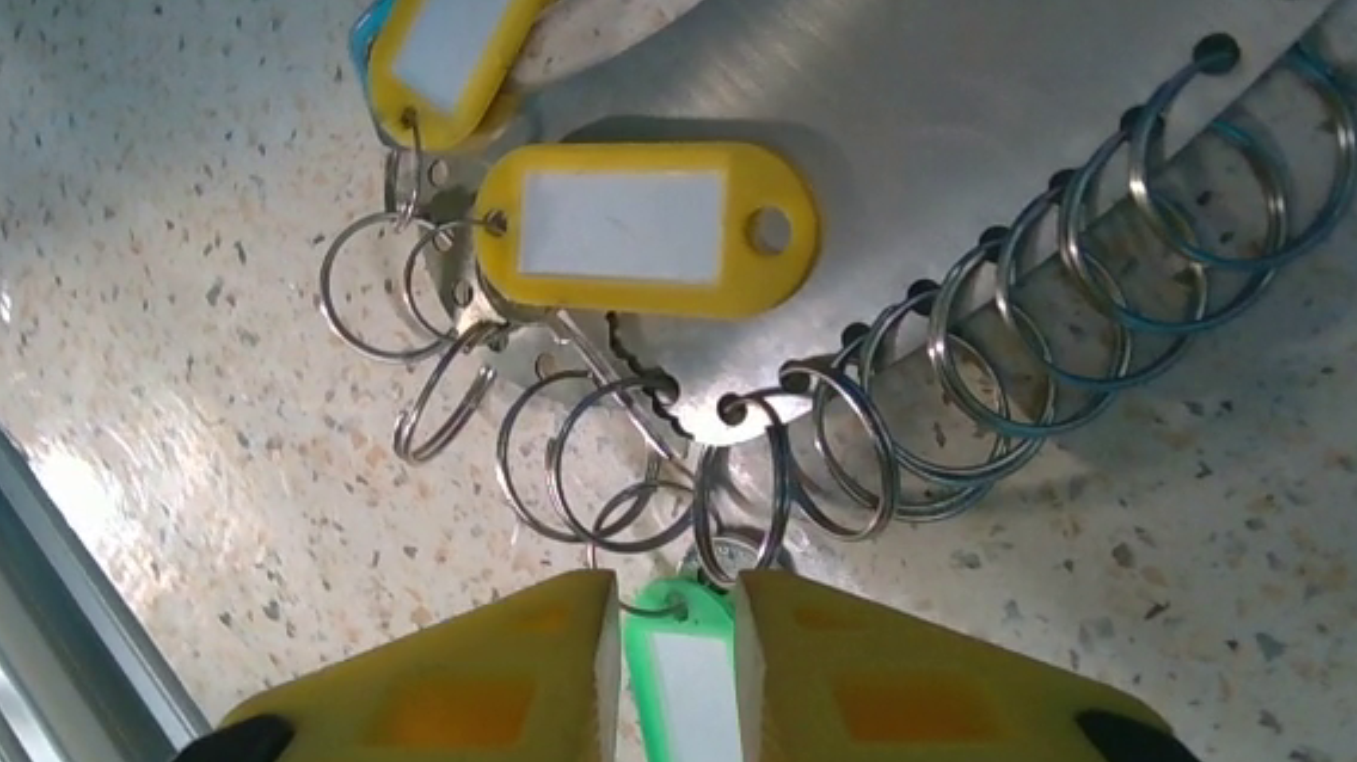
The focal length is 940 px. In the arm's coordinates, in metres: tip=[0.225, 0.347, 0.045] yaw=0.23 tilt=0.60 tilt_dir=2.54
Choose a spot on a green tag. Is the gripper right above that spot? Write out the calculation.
Green tag: pixel (677, 641)
Spot straight below the gripper: (777, 528)
Error right in the picture ≈ -0.014 m
Error up in the picture ≈ -0.017 m
Picture right, in the arm's axes = (cos(yaw), sin(yaw)) = (cos(0.23), sin(0.23)) = (0.974, 0.228)
Picture up, in the arm's axes = (-sin(yaw), cos(yaw)) = (-0.228, 0.974)
Move = error right × picture right + error up × picture up = -0.014 × (0.974, 0.228) + (-0.017) × (-0.228, 0.974) = (-0.010, -0.020) m
New position = tip + move = (0.225, 0.347) + (-0.010, -0.020) = (0.215, 0.327) m
Distance to move = √((-0.010)² + (-0.020)²) = 0.022 m
Lined up (within 0.02 m)? 0.022 ≥ 0.02, so no
